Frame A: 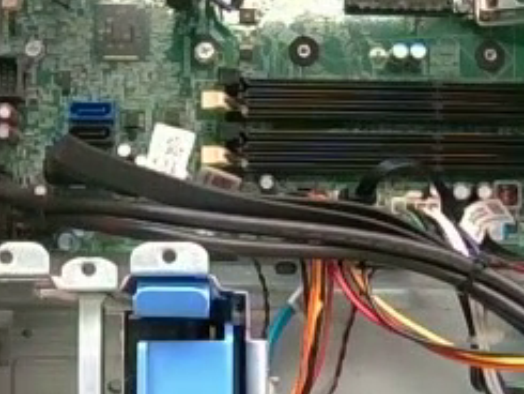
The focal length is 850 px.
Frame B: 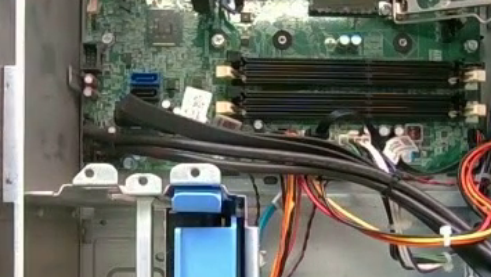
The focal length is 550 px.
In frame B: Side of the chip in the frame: left.
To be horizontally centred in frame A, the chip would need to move right.
